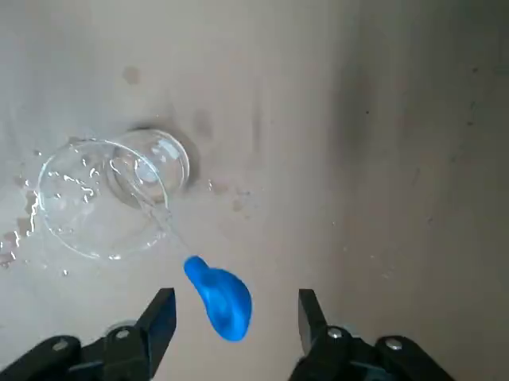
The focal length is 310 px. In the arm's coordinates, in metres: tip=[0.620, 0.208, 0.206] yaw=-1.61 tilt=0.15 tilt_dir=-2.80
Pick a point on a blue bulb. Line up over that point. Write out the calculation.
Blue bulb: pixel (225, 295)
Going straight down, the gripper lands at: (238, 298)
Gap right in the picture ≈ -0.007 m
Gap up in the picture ≈ 0.002 m
Picture right, in the arm's axes = (cos(yaw), sin(yaw)) = (cos(-1.61), sin(-1.61)) = (-0.039, -0.999)
Picture up, in the arm's axes = (-sin(yaw), cos(yaw)) = (0.999, -0.039)
Move = gap right × picture right + gap up × picture up = -0.007 × (-0.039, -0.999) + 0.002 × (0.999, -0.039) = (0.002, 0.007) m
New position = tip + move = (0.620, 0.208) + (0.002, 0.007) = (0.622, 0.215) m
Length of the move = √(0.002² + 0.007²) = 0.007 m
Lined up already (within 0.02 m)? 0.007 < 0.02, so yes
